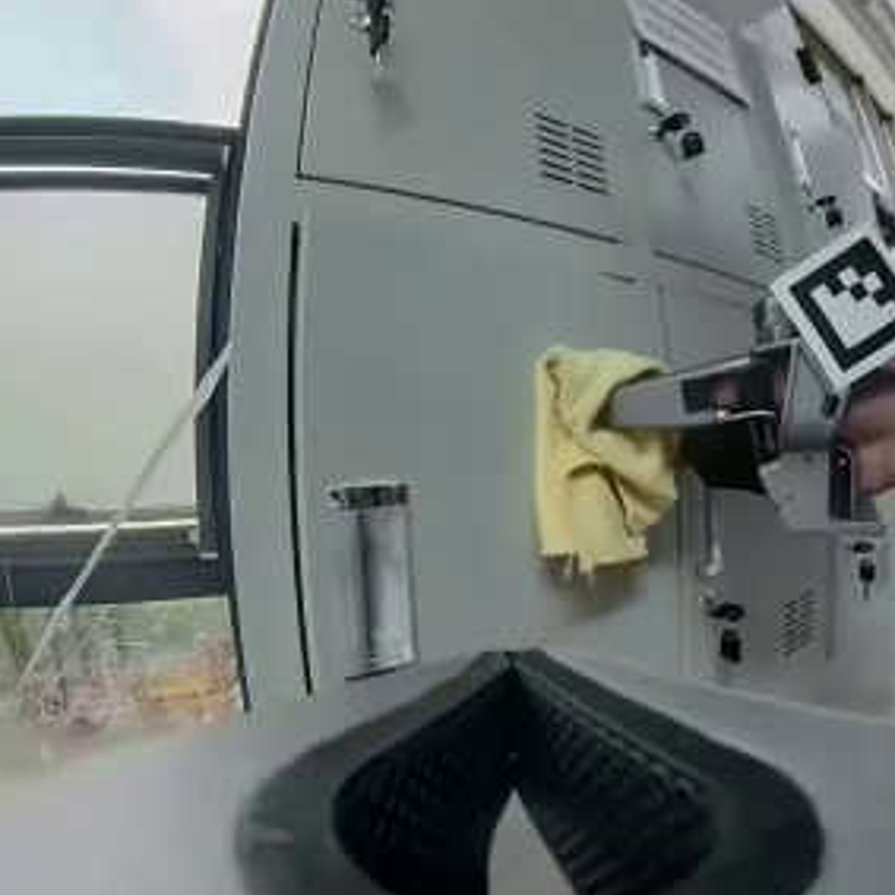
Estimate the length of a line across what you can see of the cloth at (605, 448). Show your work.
Physical size ≈ 14.0 cm
Endpoints: (605, 349), (605, 567)
Apparent size = 567 − 349 = 218 px
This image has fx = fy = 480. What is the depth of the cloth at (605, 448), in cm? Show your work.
Distance from the camera = focal length × physical size / apparent size = 480 × 14.0 / 218 = 30.8 cm
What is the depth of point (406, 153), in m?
0.289
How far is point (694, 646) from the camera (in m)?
0.374
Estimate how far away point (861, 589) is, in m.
0.507
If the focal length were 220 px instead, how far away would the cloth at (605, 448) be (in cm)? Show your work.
Distance from the camera = focal length × physical size / apparent size = 220 × 14.0 / 218 = 14.1 cm
